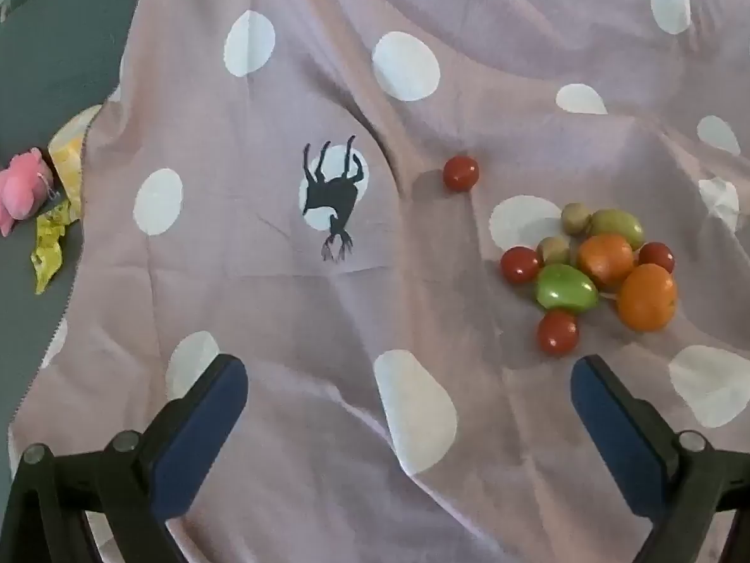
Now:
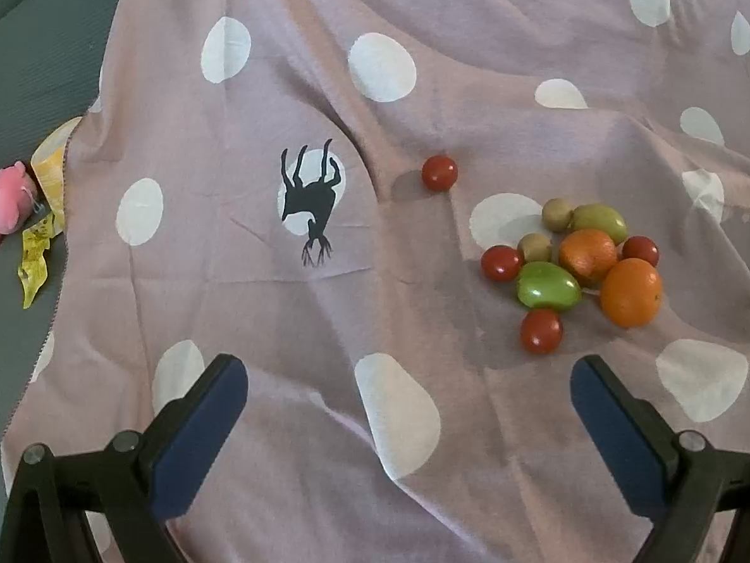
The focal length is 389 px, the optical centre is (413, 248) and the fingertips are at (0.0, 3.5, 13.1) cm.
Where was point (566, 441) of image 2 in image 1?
[577, 441]
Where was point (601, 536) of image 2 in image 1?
[608, 535]
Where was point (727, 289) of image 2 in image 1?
[739, 297]
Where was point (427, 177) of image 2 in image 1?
[448, 177]
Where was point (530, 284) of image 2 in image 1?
[548, 286]
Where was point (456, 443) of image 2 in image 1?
[471, 441]
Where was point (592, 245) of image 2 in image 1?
[610, 250]
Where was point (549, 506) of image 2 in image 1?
[560, 504]
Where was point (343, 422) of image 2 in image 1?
[360, 418]
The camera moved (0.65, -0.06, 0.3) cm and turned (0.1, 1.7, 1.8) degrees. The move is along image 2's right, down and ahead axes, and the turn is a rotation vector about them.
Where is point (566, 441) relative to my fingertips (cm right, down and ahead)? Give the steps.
Match in image 1: (577, 441)
Lens distortion: too large to triangulate
Estimated depth ≈ 17.5 cm
Right of the camera ≈ 8.1 cm
Down from the camera ≈ 10.2 cm
From the fingertips = (right, down, depth) − fingertips = (8.1, 10.2, 17.5) − (0.0, 3.5, 13.1) = (8.1, 6.7, 4.4) cm
Would the fingertips close on that exact spot? no
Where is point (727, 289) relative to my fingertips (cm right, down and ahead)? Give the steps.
Match in image 1: (739, 297)
Lens distortion: too large to triangulate
Estimated depth ≈ 22.3 cm
Right of the camera ≈ 23.9 cm
Down from the camera ≈ 3.1 cm
From the fingertips = (right, down, depth) − fingertips = (23.9, 3.1, 22.3) − (0.0, 3.5, 13.1) = (23.9, -0.4, 9.2) cm
Would the fingertips close on that exact spot? no
